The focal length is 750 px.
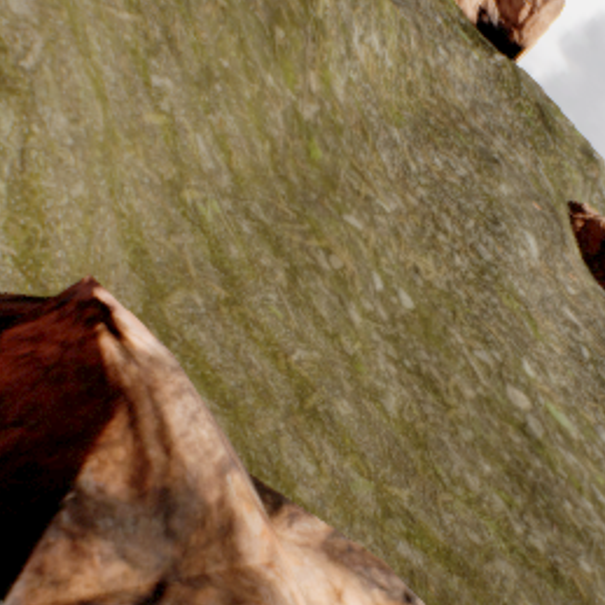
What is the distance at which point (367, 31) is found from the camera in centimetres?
3916

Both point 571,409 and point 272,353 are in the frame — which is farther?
point 571,409

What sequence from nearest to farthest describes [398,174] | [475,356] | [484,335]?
[475,356], [484,335], [398,174]

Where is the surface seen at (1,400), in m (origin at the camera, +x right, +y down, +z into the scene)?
(-3.16, 1.08, 8.57)

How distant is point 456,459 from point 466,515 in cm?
235

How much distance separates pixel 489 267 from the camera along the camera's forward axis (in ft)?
115

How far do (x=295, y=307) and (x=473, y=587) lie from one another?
852cm

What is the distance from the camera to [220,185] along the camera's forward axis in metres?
21.2

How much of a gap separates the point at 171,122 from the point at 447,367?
11.8 metres

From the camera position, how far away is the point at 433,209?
3526cm

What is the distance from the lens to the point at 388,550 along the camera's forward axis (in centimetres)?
1544

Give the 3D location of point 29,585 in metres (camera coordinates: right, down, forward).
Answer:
(-2.29, 2.45, 6.74)

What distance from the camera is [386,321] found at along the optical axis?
24.4m

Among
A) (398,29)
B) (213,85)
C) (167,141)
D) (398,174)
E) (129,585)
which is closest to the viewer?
(129,585)

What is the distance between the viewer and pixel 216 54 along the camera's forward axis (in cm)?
2401

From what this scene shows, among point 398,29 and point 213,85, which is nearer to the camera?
point 213,85

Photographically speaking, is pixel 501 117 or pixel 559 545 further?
pixel 501 117

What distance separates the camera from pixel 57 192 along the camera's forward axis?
1389 cm

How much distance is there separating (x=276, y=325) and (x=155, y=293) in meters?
4.08

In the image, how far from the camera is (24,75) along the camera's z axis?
14.2m

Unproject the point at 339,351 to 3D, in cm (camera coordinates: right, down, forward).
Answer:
(116, 139, 2069)

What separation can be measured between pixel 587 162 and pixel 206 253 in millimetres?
63589

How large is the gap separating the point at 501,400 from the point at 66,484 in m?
20.8
